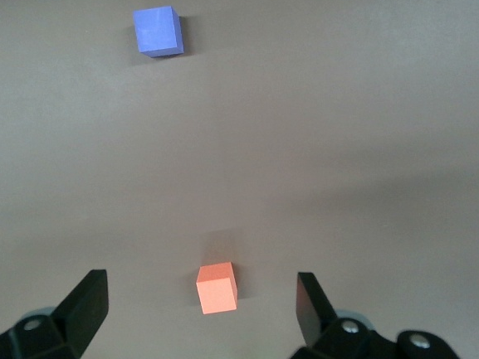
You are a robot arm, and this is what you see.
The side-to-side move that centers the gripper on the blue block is 8.7 centimetres left.
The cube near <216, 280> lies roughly 42.3 centimetres from the fingertips.
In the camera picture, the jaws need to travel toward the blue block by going up.
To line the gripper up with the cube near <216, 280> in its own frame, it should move 0.3 centimetres left and 19.4 centimetres down.
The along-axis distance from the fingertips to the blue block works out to 34.5 centimetres.
